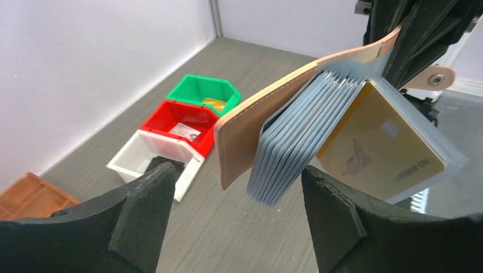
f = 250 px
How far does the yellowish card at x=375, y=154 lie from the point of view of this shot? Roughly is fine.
Roughly 127 millimeters.
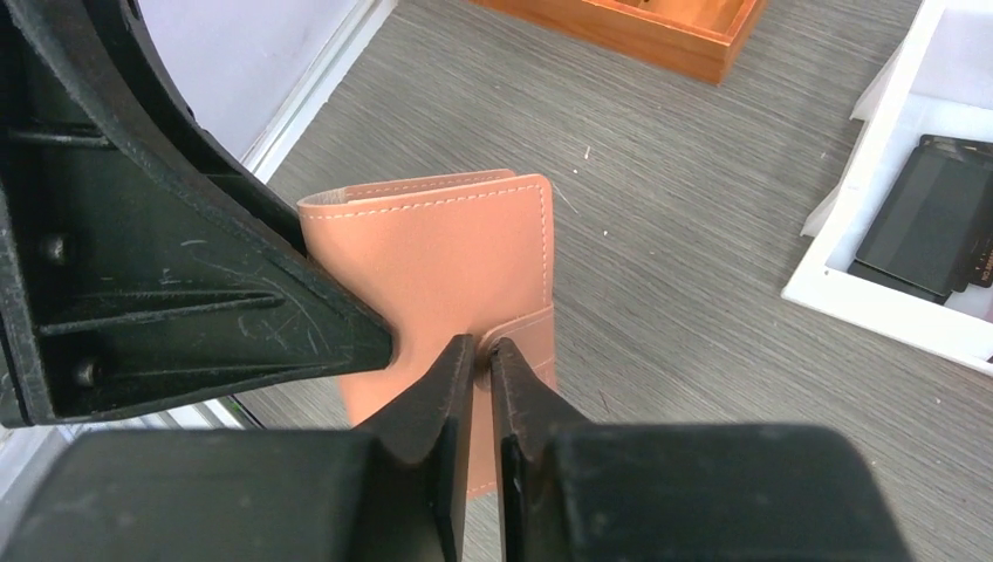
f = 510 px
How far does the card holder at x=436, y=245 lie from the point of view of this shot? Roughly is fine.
Roughly 141 millimeters.
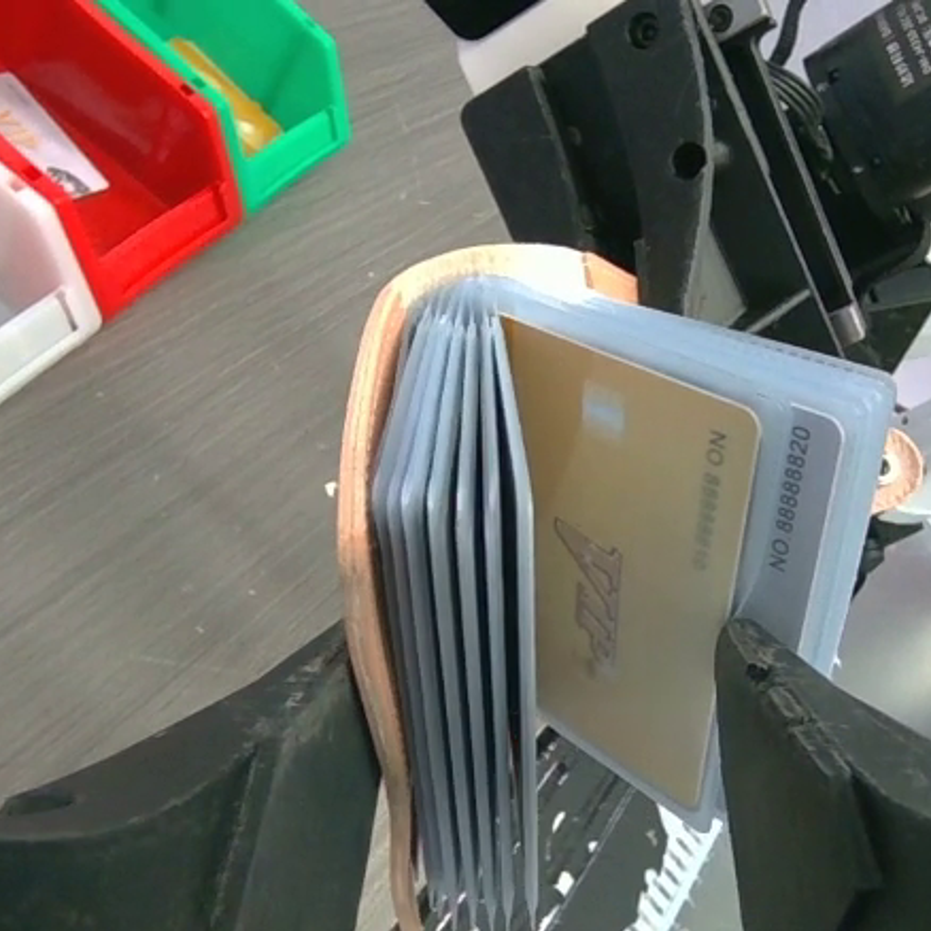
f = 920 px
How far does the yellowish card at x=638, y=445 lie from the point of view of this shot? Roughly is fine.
Roughly 132 millimeters.
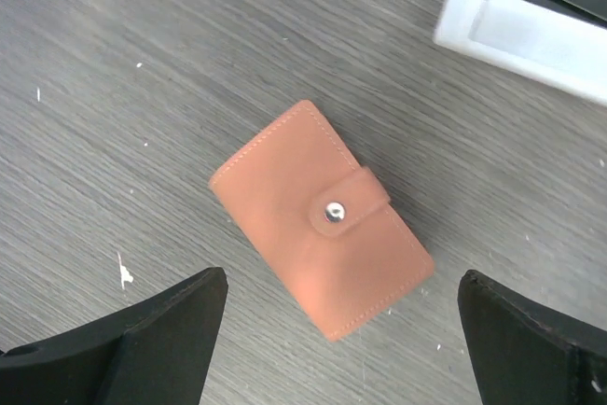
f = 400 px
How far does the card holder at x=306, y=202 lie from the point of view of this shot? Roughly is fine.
Roughly 193 millimeters.
